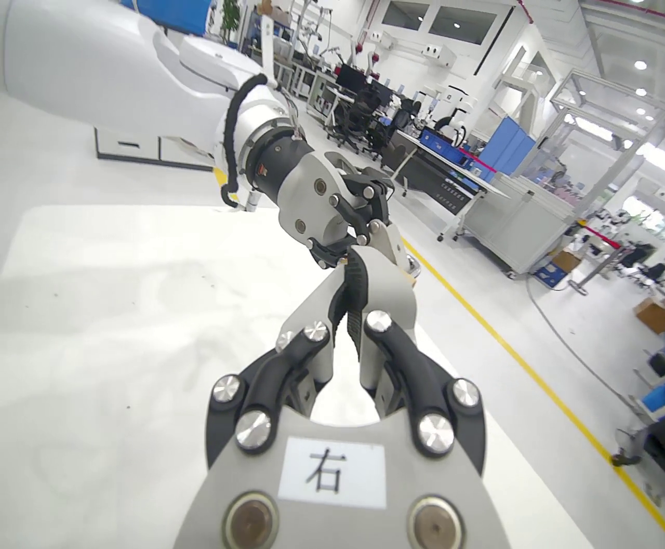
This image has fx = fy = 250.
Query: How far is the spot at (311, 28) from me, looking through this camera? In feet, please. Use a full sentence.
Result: Along the camera's viewing axis, the spot at (311, 28) is 16.0ft out.
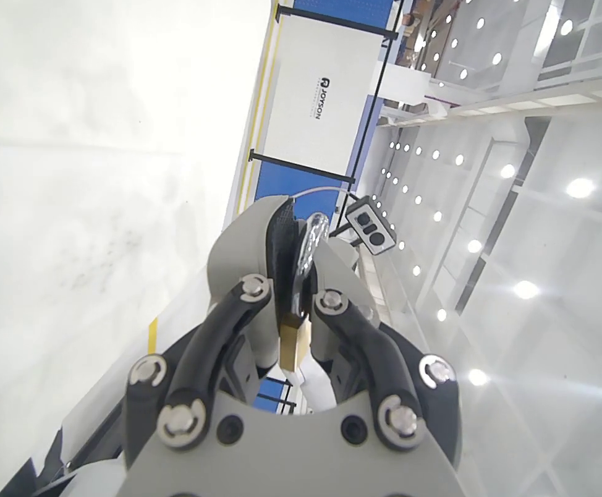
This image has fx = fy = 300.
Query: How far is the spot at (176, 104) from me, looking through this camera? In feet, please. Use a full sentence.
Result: Along the camera's viewing axis, the spot at (176, 104) is 1.2ft out.
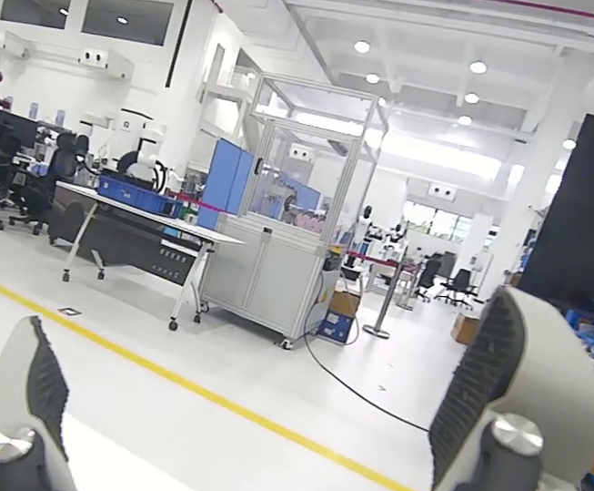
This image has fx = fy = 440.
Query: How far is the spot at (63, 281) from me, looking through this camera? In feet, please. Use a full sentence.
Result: Along the camera's viewing axis, the spot at (63, 281) is 11.1ft out.
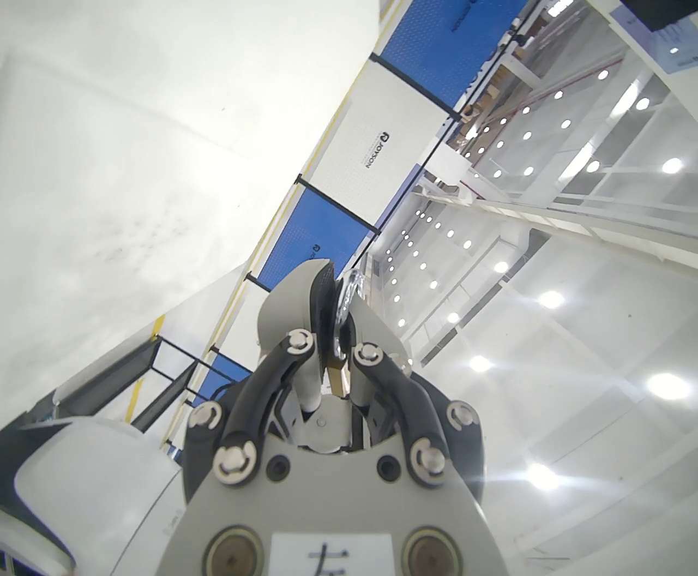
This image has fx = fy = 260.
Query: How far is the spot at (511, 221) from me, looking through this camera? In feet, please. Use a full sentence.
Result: Along the camera's viewing axis, the spot at (511, 221) is 31.6ft out.
